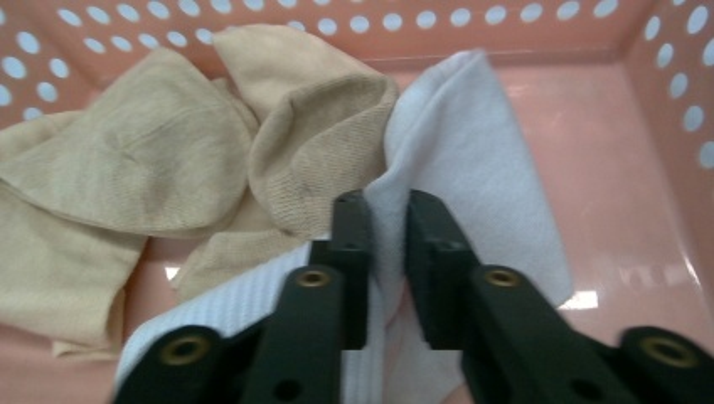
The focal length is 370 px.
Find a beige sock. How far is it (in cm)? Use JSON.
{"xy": [137, 172], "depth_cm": 13.1}
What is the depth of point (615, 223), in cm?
13.6
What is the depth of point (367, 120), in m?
0.112
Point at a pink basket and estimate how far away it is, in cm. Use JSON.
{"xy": [603, 63], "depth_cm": 16.6}
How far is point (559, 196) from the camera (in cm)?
14.4
